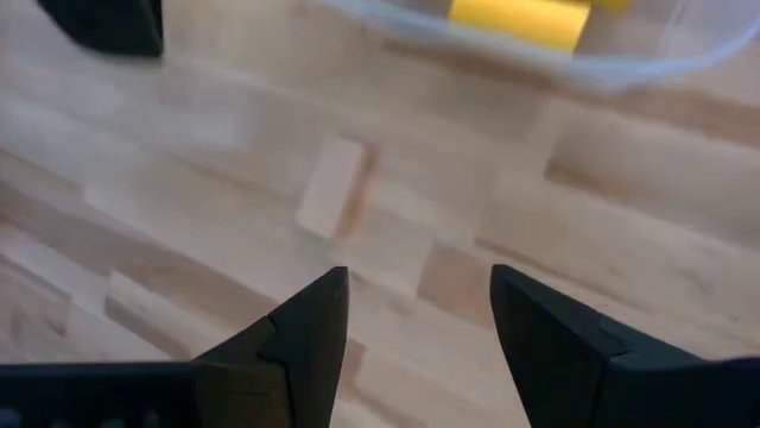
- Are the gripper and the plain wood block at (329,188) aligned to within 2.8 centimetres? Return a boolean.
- false
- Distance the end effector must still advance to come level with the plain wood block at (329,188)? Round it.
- 0.13 metres forward.
